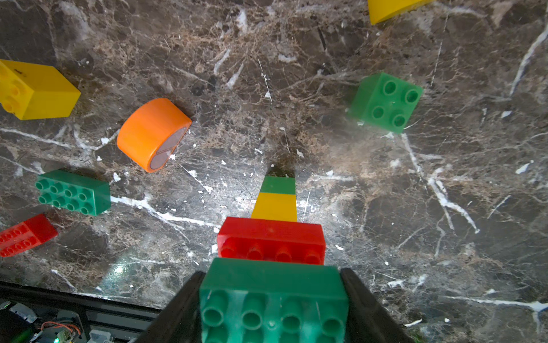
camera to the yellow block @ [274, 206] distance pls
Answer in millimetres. 149
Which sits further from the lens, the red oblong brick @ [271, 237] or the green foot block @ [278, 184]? green foot block
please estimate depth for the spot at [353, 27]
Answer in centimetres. 15.6
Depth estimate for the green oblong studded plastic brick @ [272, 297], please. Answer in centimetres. 7.8
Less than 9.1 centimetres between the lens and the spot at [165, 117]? no
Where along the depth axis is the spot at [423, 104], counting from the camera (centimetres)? 16.8
